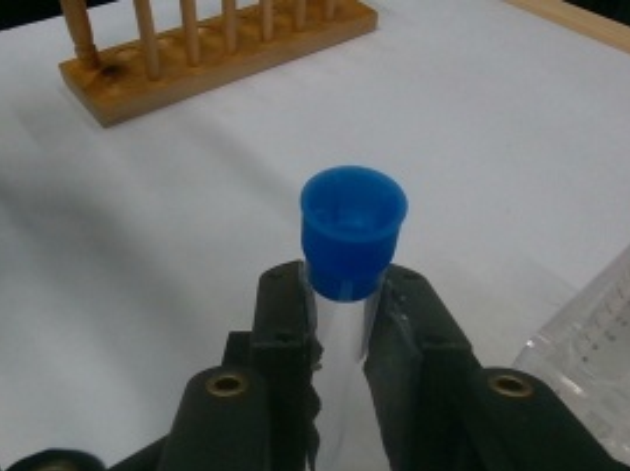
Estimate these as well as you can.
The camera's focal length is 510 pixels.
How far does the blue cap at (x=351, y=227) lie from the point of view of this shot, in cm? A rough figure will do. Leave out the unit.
7
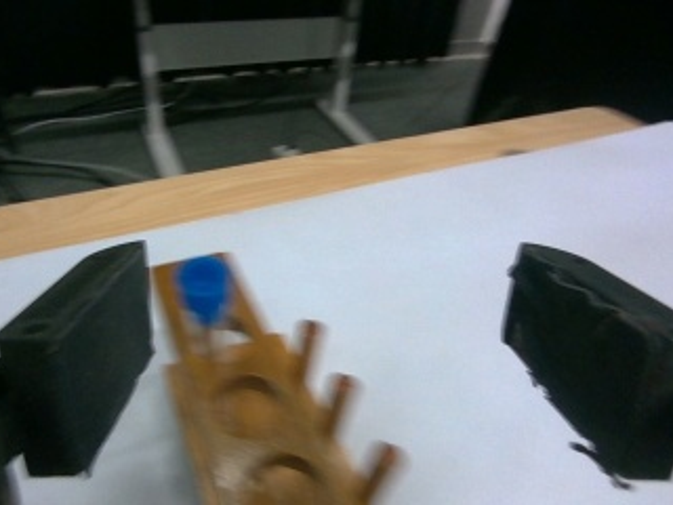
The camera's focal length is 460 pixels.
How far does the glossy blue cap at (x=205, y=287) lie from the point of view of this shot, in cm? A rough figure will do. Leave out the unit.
14
